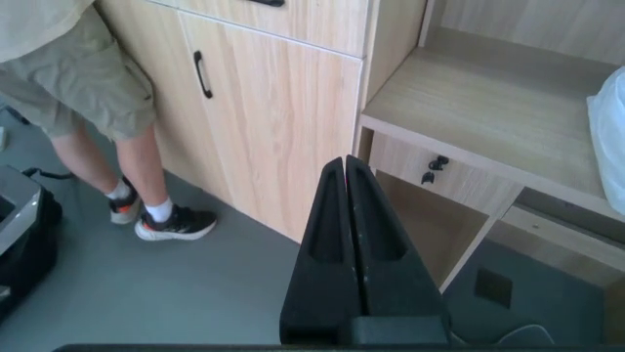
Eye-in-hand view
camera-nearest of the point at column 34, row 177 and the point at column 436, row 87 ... the point at column 436, row 87
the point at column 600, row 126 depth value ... 46.8 cm
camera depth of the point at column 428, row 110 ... 57.5 cm
